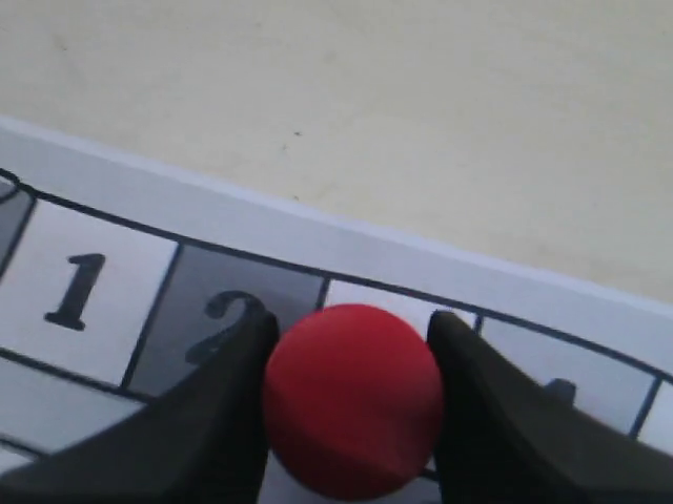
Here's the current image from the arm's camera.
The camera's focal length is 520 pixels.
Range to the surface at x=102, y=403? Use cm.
14
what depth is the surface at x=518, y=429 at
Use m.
0.07
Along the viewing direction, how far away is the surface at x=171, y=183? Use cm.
16
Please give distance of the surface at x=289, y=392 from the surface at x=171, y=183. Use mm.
90
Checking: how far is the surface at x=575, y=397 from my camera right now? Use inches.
6
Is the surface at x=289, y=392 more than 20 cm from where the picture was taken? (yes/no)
no
